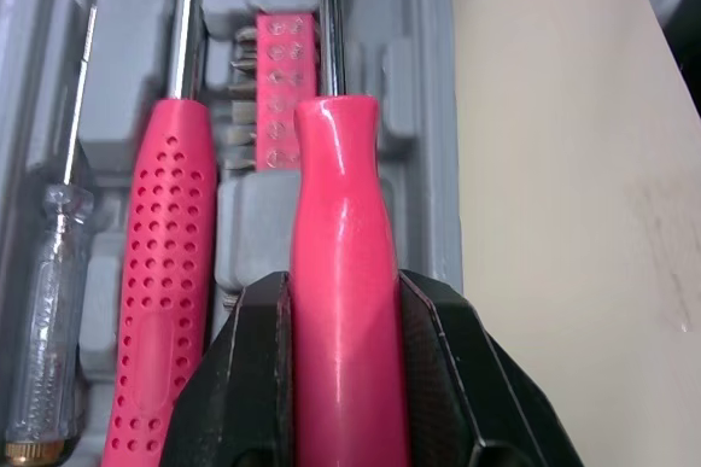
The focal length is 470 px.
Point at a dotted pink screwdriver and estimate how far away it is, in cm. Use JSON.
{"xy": [157, 302], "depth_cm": 10.6}
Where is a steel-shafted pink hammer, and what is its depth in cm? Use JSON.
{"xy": [345, 206], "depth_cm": 9.0}
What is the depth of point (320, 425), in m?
0.075
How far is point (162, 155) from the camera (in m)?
0.115
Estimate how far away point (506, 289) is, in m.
0.125
